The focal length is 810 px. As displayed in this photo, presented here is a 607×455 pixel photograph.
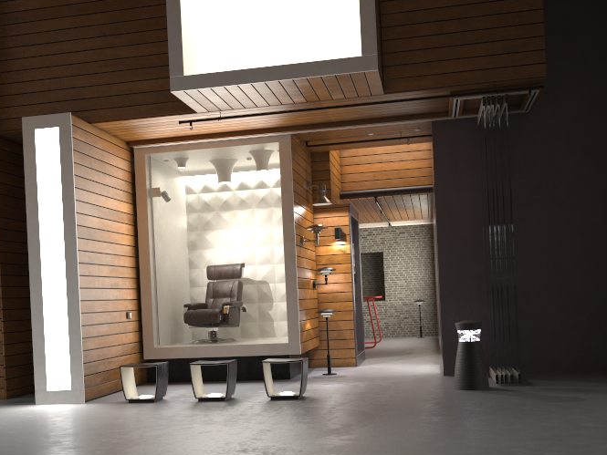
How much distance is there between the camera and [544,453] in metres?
4.82

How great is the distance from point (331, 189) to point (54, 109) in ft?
13.7

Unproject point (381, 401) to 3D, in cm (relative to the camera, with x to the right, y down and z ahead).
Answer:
(73, 163, 749)

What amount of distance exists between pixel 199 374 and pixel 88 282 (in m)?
1.60

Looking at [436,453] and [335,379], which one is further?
[335,379]

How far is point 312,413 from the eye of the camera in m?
6.88

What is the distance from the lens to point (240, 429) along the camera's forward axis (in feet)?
20.1

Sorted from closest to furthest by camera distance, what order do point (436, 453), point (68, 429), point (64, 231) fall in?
point (436, 453) → point (68, 429) → point (64, 231)

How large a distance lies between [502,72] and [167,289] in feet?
16.6

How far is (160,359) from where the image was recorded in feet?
33.5

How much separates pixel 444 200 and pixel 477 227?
0.51 metres

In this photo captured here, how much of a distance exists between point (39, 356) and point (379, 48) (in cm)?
474

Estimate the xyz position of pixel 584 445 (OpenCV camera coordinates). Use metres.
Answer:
(1.75, 1.36, 5.03)

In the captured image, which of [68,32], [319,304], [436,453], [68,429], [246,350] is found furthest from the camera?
[319,304]

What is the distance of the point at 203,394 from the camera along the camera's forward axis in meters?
8.27

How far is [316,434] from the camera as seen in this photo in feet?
19.0

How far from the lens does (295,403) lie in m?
7.60

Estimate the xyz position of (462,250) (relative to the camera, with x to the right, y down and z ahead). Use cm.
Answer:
(187, 28, 968)

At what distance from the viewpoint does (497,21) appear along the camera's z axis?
8434 millimetres

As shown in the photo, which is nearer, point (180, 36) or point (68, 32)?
point (180, 36)

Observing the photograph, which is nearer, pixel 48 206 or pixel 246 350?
pixel 48 206

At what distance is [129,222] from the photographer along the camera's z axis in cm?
1001

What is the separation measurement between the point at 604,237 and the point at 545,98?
5.72ft
